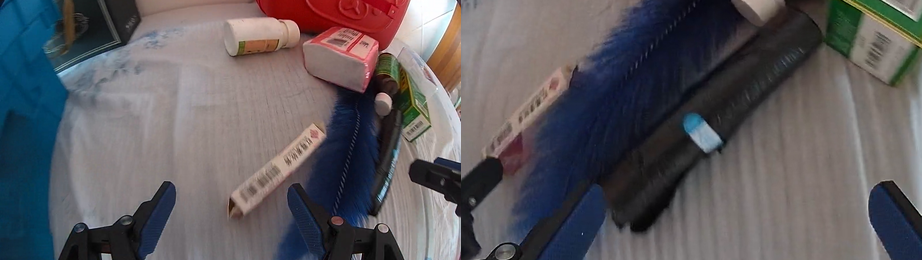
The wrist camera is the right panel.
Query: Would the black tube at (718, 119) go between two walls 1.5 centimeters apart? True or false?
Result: False
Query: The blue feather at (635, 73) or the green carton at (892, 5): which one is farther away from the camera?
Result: The blue feather
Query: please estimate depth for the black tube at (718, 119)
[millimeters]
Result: 156 millimeters
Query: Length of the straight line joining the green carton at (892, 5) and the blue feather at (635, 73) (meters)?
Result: 0.144 meters
